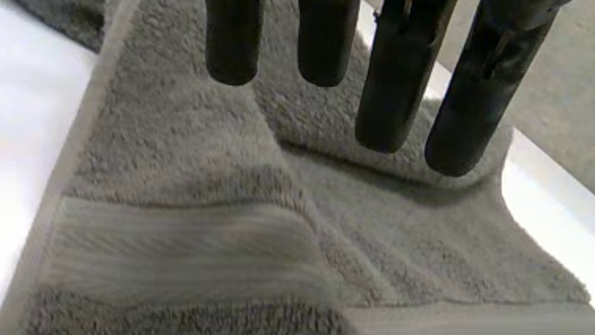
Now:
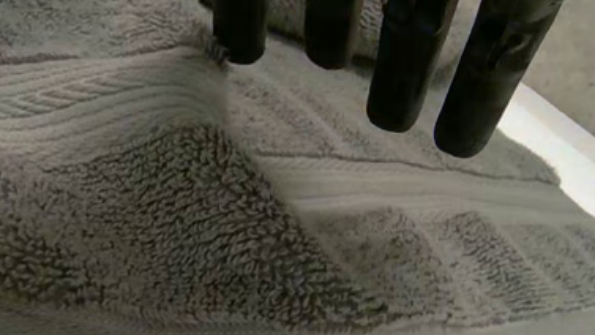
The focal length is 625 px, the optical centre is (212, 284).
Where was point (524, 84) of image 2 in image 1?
[545, 153]
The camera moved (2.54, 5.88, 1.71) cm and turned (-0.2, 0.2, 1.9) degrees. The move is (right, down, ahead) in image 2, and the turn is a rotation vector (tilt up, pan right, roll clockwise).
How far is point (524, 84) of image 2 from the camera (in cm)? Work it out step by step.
Same point in image 1: (545, 153)
Lens distortion: small
With the camera's turn undone = (545, 153) rotated by (0.2, -0.2, -1.9) degrees = (538, 140)
Shift in y = 140 − 84 = 56 px
Pixels from centre = 140 − 284 = -144 px
Depth = (focal length × move down − pixels from centre × move ahead) / shift = (625 × 5.88 − (-144) × 1.71) / 56 = (3675 − (-246.24)) / 56 = 3921.24 / 56 = 70.0 cm
